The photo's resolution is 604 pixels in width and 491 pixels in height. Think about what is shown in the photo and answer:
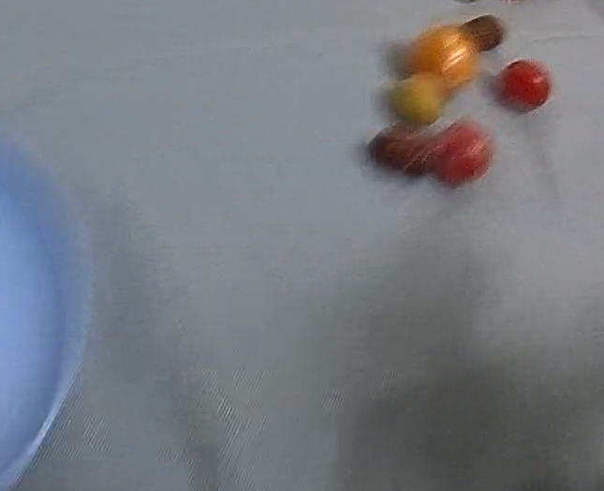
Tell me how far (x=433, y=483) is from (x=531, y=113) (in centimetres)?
23.8

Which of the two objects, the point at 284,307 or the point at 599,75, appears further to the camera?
the point at 599,75

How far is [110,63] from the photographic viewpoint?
33.8 cm

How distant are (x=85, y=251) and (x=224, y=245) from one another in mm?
59

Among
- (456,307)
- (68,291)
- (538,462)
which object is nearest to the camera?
(68,291)

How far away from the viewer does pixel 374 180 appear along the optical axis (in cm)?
34.3

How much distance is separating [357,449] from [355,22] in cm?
25.2

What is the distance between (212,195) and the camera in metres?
0.31

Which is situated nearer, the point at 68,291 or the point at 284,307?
the point at 68,291

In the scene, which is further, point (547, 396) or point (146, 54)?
point (146, 54)

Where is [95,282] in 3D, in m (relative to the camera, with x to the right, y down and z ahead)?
(-0.084, 0.014, 0.274)

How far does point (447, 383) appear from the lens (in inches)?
11.62

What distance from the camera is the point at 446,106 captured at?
0.39 m

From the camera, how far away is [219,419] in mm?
259

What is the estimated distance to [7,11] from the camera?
34.3cm

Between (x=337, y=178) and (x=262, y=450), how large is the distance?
0.456 ft

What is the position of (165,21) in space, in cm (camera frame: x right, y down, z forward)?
(-6.9, -12.4, 36.4)

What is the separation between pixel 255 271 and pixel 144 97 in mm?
106

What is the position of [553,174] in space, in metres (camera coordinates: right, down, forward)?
(0.146, -0.044, 0.384)

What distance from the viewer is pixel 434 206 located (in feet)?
1.13

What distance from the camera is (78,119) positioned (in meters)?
0.32

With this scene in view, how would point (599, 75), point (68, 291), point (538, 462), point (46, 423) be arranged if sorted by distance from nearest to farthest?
point (46, 423) < point (68, 291) < point (538, 462) < point (599, 75)

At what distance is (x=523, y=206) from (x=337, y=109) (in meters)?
0.11
